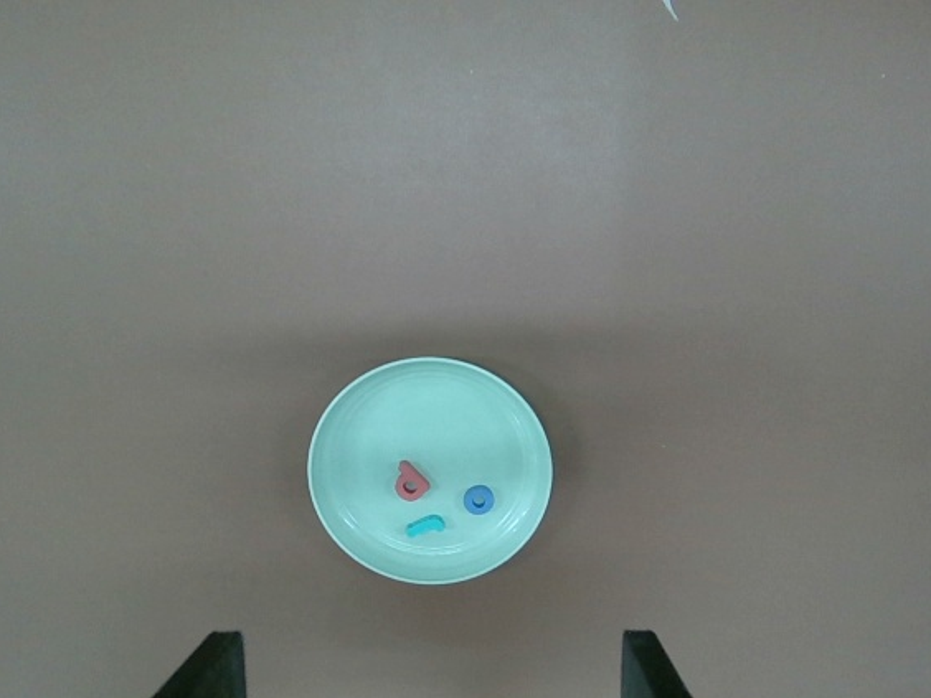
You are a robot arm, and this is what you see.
Width of the green plate at 443,416 please.
A) 3 inches
B) 6 inches
C) 8 inches
D) 4 inches
Answer: C
At what distance from the camera does the green plate at 443,416 appear?
A) 38 inches
B) 68 inches
C) 21 inches
D) 122 inches
Answer: C
